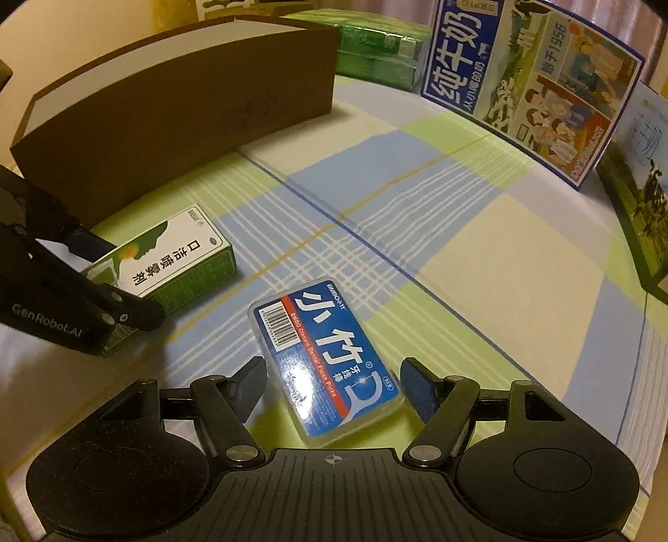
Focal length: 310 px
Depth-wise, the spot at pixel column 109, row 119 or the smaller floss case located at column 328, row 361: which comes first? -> Should be the smaller floss case located at column 328, row 361.
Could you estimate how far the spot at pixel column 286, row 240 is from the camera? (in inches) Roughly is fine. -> Maybe 9 inches.
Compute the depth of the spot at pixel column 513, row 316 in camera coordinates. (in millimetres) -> About 201 millimetres.
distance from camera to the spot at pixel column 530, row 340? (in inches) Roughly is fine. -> It's about 7 inches away.
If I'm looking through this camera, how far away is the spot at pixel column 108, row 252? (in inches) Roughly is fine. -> Maybe 7 inches.
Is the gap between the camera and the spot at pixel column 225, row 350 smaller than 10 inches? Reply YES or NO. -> YES
